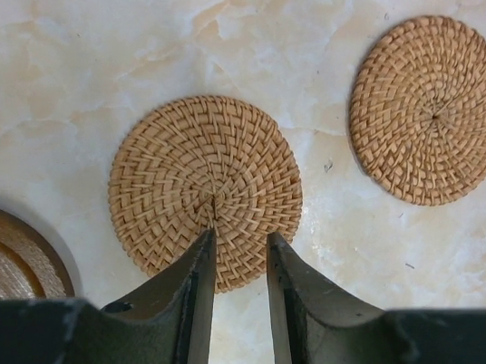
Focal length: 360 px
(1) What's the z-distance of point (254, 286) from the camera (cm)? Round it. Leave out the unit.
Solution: 19
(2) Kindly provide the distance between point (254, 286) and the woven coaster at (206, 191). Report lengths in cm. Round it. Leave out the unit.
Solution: 6
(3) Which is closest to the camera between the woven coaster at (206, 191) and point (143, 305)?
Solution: point (143, 305)
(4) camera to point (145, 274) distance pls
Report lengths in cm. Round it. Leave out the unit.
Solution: 18
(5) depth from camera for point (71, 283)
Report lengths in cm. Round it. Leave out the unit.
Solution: 17
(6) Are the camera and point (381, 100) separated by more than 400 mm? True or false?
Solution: false
